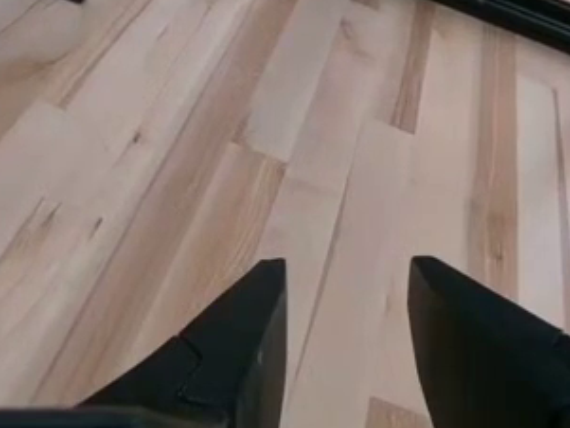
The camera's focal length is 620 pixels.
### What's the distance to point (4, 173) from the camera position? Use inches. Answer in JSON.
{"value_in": 14.8}

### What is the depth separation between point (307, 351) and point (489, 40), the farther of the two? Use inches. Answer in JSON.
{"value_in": 10.5}

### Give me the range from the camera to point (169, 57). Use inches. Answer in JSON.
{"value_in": 18.8}

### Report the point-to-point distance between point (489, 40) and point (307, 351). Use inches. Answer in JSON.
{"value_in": 16.5}

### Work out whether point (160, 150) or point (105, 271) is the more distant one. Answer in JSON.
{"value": "point (160, 150)"}

